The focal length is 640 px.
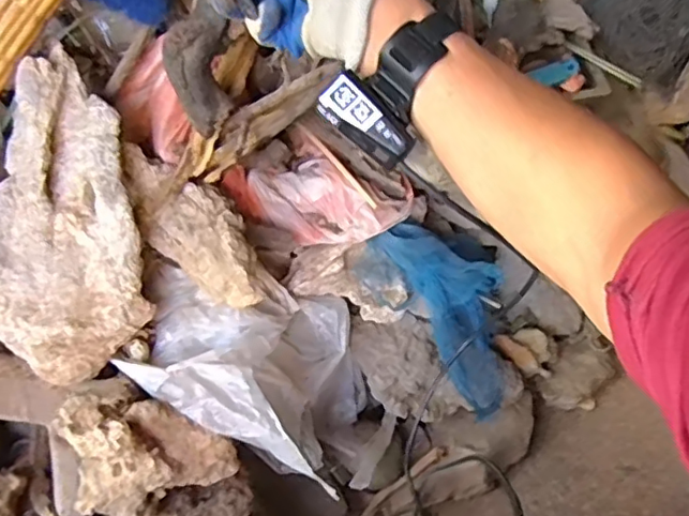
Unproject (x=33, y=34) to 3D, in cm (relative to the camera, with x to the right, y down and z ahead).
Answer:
(-26.8, -19.4, 57.7)

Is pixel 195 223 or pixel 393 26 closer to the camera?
pixel 393 26

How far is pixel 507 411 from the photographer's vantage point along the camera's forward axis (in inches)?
29.62

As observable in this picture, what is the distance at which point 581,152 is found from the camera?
36.3 centimetres

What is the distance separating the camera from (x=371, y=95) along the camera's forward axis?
1.405ft

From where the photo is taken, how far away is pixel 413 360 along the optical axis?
0.713m

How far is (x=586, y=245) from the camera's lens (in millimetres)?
365

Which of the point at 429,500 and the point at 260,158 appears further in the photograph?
the point at 429,500

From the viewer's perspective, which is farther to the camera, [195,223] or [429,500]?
[429,500]

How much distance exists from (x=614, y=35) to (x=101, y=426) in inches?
29.70

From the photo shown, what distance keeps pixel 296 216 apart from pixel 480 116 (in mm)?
285

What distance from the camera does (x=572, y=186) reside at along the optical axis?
0.366 meters

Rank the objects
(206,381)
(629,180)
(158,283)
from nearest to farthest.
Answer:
1. (629,180)
2. (206,381)
3. (158,283)

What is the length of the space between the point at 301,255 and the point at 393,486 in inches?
11.62

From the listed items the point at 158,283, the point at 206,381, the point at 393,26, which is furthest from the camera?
the point at 158,283

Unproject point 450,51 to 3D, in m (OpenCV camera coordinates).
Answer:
(0.069, -0.133, 0.413)

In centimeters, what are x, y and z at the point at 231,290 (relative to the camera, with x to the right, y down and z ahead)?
(-9.7, 2.8, 56.6)

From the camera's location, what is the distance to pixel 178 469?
535 mm

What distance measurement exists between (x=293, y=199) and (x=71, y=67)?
0.746 ft

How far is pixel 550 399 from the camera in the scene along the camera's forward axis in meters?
0.811

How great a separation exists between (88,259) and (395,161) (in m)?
0.287

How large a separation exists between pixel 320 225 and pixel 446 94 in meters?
0.261

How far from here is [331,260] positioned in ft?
2.139
